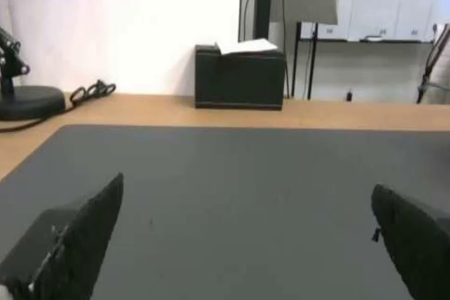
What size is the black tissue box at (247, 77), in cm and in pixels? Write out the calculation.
Real size ≈ 19.5 cm
Edges: (195, 76), (284, 78)
Size in pixels = √((284 − 195)² + (78 − 76)²) = 89 px
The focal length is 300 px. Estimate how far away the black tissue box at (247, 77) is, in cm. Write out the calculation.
Depth = focal length × real size / size in pixels = 300 × 19.5 / 89 = 65.7 cm
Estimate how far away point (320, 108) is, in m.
0.717
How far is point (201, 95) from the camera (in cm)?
64.8
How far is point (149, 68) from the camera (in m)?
0.737
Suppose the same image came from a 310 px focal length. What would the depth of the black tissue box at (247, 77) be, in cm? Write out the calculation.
Depth = focal length × real size / size in pixels = 310 × 19.5 / 89 = 67.9 cm
